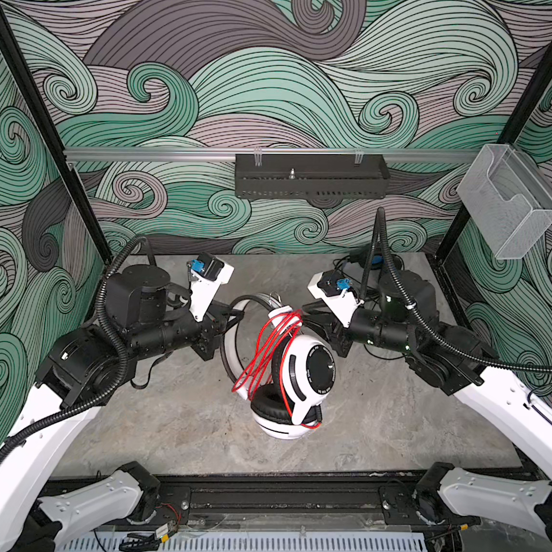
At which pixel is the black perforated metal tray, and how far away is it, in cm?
(346, 176), 99.1 cm
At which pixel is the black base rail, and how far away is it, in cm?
(188, 501), 75.0 cm
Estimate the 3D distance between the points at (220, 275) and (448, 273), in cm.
107.2
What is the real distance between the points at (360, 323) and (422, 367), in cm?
11.3
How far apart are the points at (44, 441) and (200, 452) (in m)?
0.520
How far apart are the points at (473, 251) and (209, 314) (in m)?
0.987
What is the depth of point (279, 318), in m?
0.491
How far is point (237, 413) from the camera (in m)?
0.885
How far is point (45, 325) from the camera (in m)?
0.933
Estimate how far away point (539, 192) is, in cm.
82.6
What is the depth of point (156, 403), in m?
0.902
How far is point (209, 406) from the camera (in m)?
0.896
